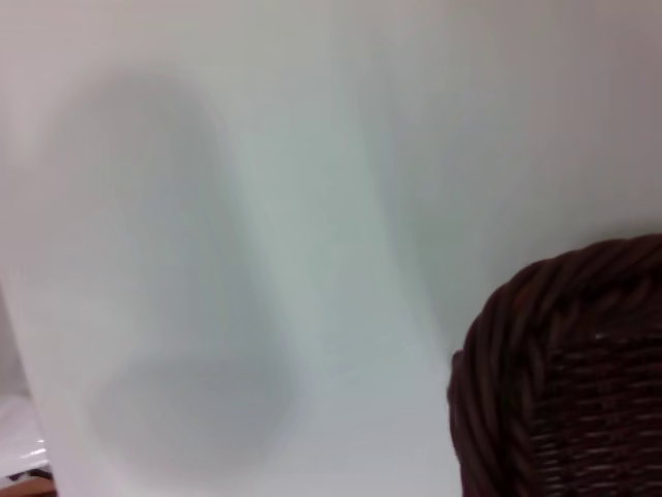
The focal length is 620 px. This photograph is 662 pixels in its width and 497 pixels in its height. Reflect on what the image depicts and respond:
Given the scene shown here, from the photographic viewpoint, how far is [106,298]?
0.267m

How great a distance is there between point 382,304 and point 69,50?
0.560ft

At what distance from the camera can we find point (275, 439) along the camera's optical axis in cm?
26.3

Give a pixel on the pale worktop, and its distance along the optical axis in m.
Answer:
(260,207), 0.264 m

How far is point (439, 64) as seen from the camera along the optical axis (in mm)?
260

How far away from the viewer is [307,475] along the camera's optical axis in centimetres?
26.2

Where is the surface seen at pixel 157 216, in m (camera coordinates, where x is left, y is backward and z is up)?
(0.076, -0.266, 0.014)

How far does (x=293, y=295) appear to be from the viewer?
0.863ft

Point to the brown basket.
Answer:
(564,374)

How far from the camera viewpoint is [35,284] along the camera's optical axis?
0.269 meters

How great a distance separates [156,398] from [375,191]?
127 mm

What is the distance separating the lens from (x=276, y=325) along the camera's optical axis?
26.3 centimetres

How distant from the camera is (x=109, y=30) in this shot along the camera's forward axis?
0.878ft

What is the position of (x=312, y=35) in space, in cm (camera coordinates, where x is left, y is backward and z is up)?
(1.1, -26.3, 8.9)

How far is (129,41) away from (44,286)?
11.0 centimetres

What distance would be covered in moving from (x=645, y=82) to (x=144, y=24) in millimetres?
209
